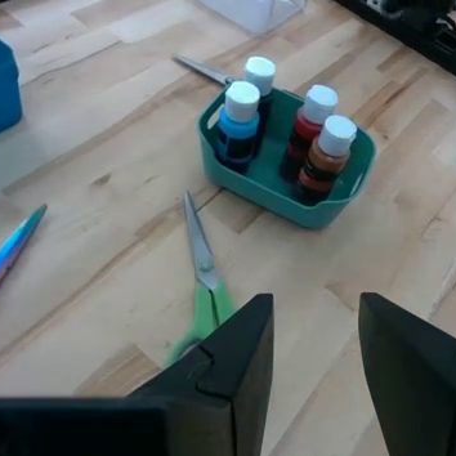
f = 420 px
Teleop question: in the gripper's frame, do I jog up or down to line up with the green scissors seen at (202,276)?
down
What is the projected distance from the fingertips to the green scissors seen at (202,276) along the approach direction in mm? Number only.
216
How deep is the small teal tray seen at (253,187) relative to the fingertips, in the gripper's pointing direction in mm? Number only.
266
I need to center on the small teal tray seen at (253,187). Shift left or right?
left
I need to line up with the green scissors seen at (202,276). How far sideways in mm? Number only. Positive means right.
-75
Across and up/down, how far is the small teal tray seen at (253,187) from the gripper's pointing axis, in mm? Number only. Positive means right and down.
(-36, 31)
